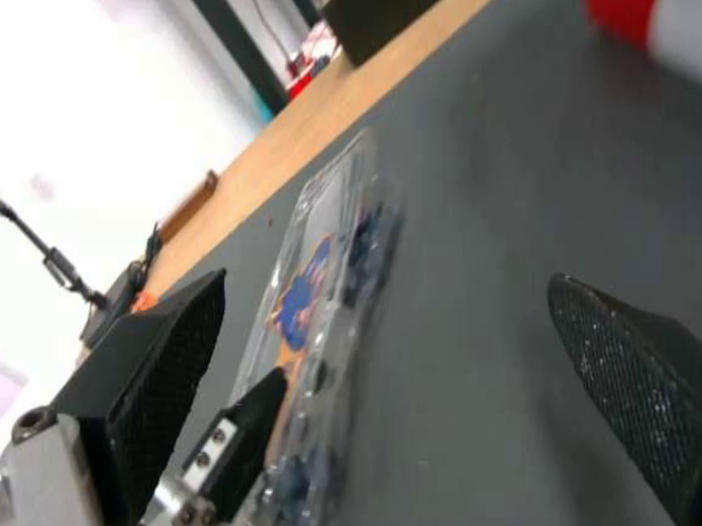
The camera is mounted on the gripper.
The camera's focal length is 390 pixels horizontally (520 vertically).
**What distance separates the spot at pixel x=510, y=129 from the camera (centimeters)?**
About 26.5 centimeters

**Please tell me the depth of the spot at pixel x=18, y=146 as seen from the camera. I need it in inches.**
About 28.4 inches

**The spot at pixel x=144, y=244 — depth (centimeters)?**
About 84.4 centimeters

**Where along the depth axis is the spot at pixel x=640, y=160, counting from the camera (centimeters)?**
About 19.0 centimeters

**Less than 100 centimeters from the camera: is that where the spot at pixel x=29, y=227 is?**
Yes

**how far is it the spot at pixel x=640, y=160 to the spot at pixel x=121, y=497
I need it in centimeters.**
About 23.0 centimeters

